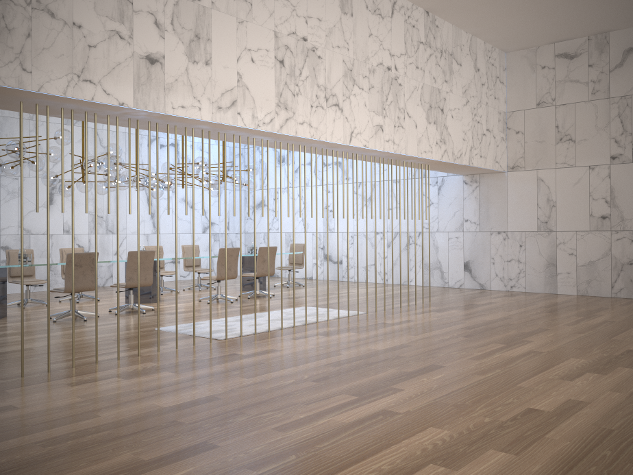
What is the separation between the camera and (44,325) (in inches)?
331

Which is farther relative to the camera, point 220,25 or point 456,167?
point 456,167

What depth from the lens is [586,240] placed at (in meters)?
11.8

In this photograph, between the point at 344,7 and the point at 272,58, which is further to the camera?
the point at 344,7

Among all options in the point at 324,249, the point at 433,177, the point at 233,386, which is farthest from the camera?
the point at 324,249

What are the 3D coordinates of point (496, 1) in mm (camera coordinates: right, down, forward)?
(2921, -3841, 9867)

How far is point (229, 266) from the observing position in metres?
11.0

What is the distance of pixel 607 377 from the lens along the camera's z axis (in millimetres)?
5307

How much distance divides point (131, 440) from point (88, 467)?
45 centimetres

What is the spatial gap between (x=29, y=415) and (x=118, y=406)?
598 mm

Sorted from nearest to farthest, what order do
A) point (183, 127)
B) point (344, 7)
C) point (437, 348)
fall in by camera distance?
point (437, 348) < point (183, 127) < point (344, 7)

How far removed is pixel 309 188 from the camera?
16.3m

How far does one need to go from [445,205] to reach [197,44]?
27.7 ft

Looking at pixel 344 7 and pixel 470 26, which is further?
pixel 470 26

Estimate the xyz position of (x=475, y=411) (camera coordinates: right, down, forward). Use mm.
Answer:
(1120, 1224, 4317)

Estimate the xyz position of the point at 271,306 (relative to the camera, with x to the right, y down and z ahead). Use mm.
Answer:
(-774, 1179, 10467)

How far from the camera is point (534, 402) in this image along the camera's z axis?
4.55 metres

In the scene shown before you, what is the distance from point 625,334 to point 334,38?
17.5ft

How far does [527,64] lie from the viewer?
12.5m

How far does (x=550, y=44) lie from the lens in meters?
12.2

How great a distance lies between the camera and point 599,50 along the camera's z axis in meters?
11.6

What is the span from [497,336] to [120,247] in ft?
33.5

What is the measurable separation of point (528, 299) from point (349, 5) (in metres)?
6.24
